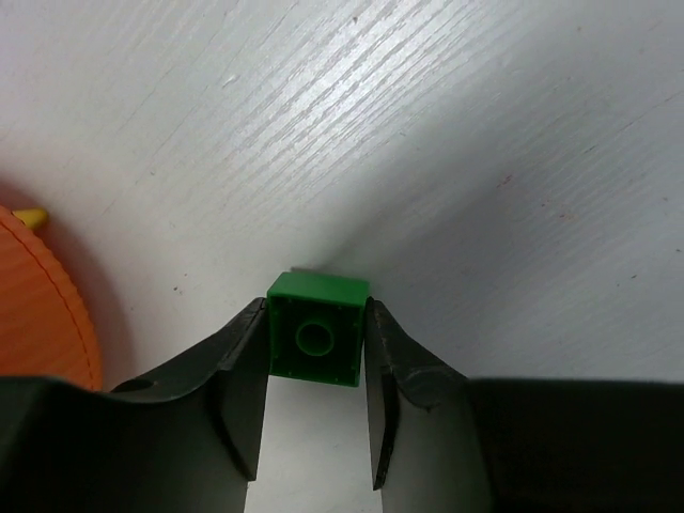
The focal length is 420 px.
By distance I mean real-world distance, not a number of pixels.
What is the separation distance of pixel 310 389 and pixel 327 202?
0.257 feet

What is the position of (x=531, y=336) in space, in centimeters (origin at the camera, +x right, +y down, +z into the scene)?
(7.0, 2.7, 14.8)

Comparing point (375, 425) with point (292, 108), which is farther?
point (292, 108)

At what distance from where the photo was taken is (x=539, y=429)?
0.032 meters

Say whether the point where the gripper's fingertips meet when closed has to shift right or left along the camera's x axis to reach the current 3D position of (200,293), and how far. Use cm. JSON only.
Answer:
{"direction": "left", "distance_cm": 4.8}

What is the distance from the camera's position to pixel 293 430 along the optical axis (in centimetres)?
18.1

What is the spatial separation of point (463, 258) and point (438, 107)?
0.164 ft

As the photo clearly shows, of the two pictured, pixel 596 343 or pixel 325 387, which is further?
pixel 325 387

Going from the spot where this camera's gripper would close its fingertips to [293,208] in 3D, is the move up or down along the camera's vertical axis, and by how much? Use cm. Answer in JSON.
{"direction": "up", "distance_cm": 3.5}

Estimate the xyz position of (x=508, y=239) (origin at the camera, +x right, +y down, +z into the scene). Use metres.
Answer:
(0.058, -0.007, 0.138)

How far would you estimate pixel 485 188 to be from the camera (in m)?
0.134

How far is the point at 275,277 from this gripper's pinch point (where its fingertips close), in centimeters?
2.2

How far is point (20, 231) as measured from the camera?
14.7 cm

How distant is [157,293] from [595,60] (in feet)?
0.562

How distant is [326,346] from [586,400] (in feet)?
0.356

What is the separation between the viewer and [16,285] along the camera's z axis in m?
0.134

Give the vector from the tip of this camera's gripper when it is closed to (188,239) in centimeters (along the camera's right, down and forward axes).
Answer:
(-5.0, -2.5, 1.1)

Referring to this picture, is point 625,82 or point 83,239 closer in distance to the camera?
point 625,82

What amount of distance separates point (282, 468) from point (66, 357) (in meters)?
0.103

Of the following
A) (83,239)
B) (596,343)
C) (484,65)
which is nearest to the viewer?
(484,65)

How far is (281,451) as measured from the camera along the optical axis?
0.187 m

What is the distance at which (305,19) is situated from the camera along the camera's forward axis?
0.421 ft

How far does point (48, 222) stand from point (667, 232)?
8.82 inches

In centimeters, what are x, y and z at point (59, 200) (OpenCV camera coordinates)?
(-11.0, -2.4, 16.6)

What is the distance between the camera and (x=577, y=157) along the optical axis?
12.7cm

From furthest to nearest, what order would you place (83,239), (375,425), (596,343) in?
(83,239) > (596,343) > (375,425)

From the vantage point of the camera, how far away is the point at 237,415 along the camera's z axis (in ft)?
0.309
